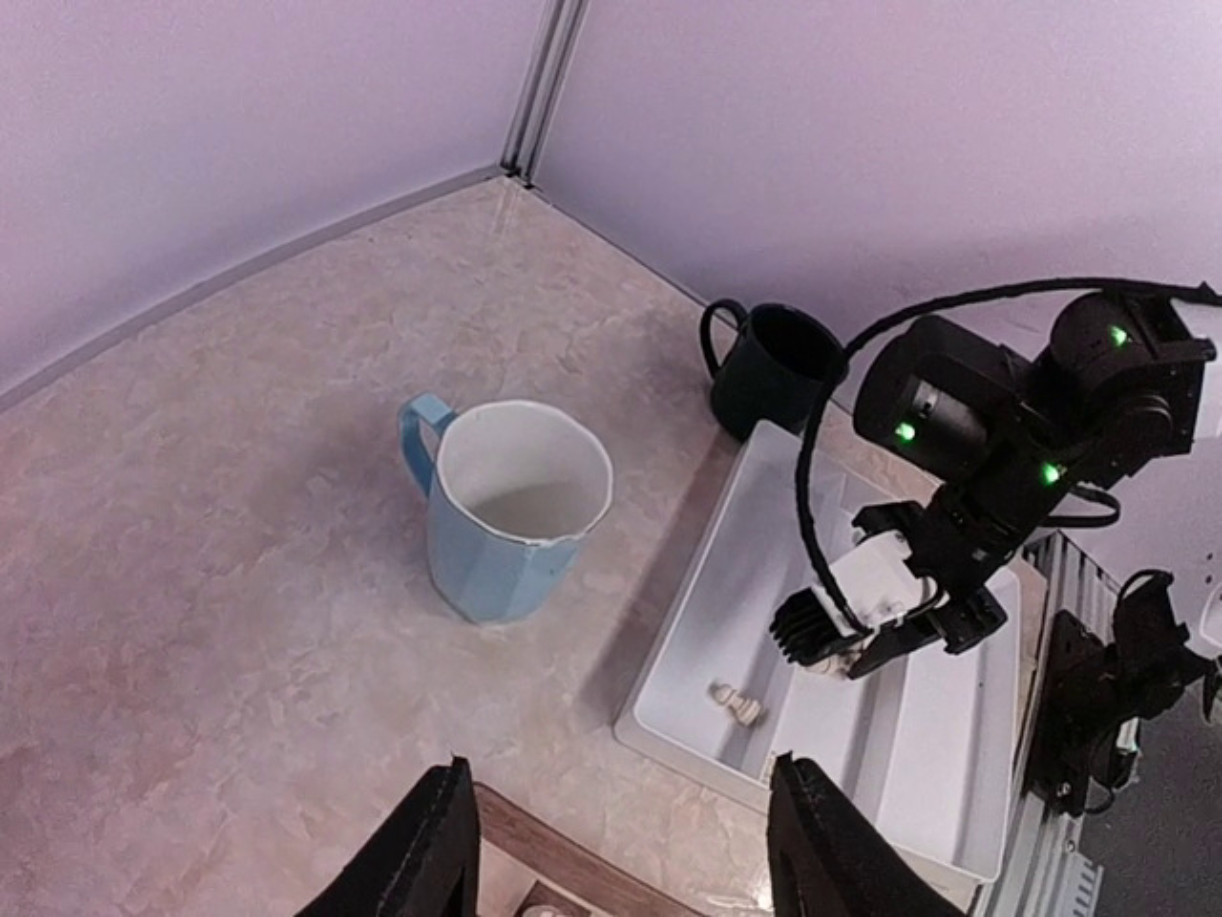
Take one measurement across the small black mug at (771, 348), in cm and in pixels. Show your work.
Physical span ≈ 9.8 cm
Edge pixels: (764, 304), (784, 427)
Span in pixels = sqrt((784 - 764)^2 + (427 - 304)^2) = 125 px
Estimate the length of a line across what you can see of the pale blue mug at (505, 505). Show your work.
Physical span ≈ 11.3 cm
Edge pixels: (505, 402), (505, 619)
Span in pixels = 619 - 402 = 217 px
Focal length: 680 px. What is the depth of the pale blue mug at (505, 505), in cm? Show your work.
Distance from the camera = focal length * physical span / span in pixels = 680 * 11.3 / 217 = 35.4 cm
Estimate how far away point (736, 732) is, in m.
0.371
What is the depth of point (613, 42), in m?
0.609
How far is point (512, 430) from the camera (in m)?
0.334
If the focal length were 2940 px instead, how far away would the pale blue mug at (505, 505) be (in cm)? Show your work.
Distance from the camera = focal length * physical span / span in pixels = 2940 * 11.3 / 217 = 153.1 cm
